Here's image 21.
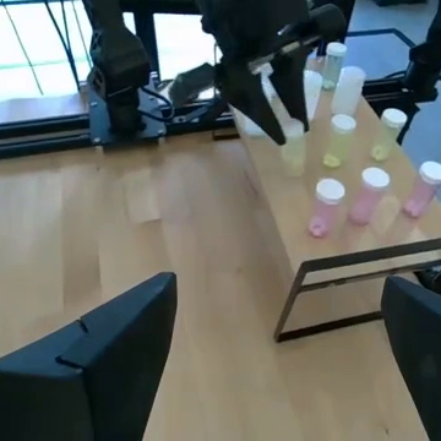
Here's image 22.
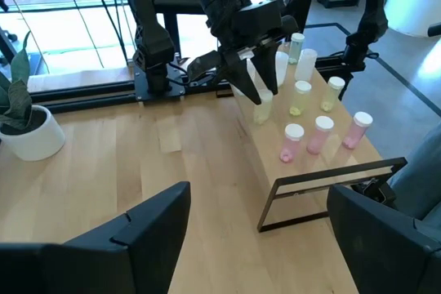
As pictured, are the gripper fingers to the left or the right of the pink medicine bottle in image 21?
Left.
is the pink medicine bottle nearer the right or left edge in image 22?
Right.
